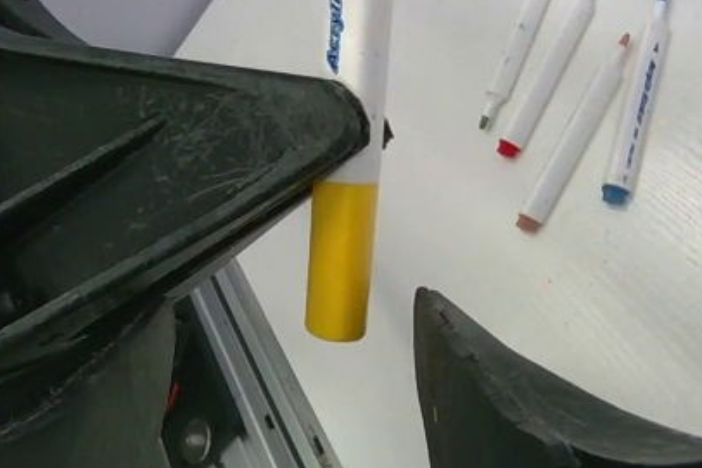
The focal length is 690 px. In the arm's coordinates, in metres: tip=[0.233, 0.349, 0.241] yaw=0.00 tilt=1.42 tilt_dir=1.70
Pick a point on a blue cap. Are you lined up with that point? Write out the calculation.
Blue cap: at (614, 196)
Spot straight below the gripper: (292, 306)
Offset right in the image ≈ 0.018 m
Offset up in the image ≈ 0.108 m
Image right, in the arm's axes = (cos(yaw), sin(yaw)) = (cos(0.00), sin(0.00)) = (1.000, 0.000)
Image up, in the arm's axes = (-sin(yaw), cos(yaw)) = (0.000, 1.000)
Move = offset right · image right + offset up · image up = 0.018 · (1.000, 0.000) + 0.108 · (0.000, 1.000) = (0.018, 0.108) m
New position = tip + move = (0.233, 0.349) + (0.018, 0.108) = (0.251, 0.457) m
Length of the move = √(0.018² + 0.108²) = 0.109 m
Lined up (within 0.02 m)? 0.109 ≥ 0.02, so no
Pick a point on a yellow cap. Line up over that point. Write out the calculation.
Yellow cap: at (341, 235)
Spot straight below the gripper: (292, 306)
Offset right in the image ≈ 0.027 m
Offset up in the image ≈ 0.002 m
Image right, in the arm's axes = (cos(yaw), sin(yaw)) = (cos(0.00), sin(0.00)) = (1.000, 0.000)
Image up, in the arm's axes = (-sin(yaw), cos(yaw)) = (0.000, 1.000)
Move = offset right · image right + offset up · image up = 0.027 · (1.000, 0.000) + 0.002 · (0.000, 1.000) = (0.027, 0.002) m
New position = tip + move = (0.233, 0.349) + (0.027, 0.002) = (0.260, 0.351) m
Length of the move = √(0.027² + 0.002²) = 0.027 m
Lined up to begin with (within 0.02 m)? 0.027 ≥ 0.02, so no
